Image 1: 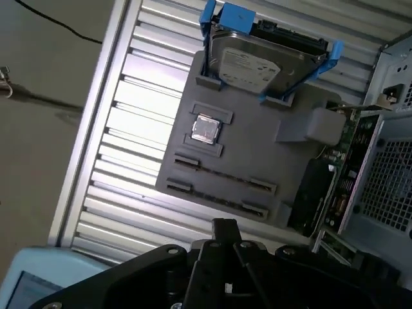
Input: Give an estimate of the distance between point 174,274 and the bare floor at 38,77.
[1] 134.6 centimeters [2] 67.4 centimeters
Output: [1] 134.6 centimeters
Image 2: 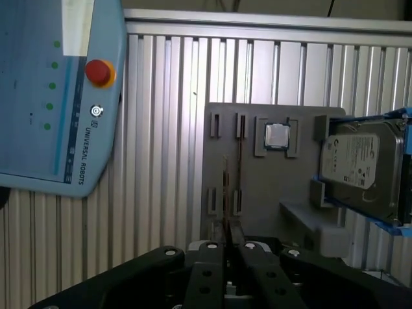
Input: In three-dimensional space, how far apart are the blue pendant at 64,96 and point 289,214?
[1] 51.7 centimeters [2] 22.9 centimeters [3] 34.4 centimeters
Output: [3] 34.4 centimeters
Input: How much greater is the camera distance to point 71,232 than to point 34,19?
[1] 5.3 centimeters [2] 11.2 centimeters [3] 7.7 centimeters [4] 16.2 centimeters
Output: [1] 5.3 centimeters
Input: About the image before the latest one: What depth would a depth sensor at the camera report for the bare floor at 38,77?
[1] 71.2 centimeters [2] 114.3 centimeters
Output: [2] 114.3 centimeters
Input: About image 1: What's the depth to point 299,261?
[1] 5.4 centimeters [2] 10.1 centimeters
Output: [2] 10.1 centimeters
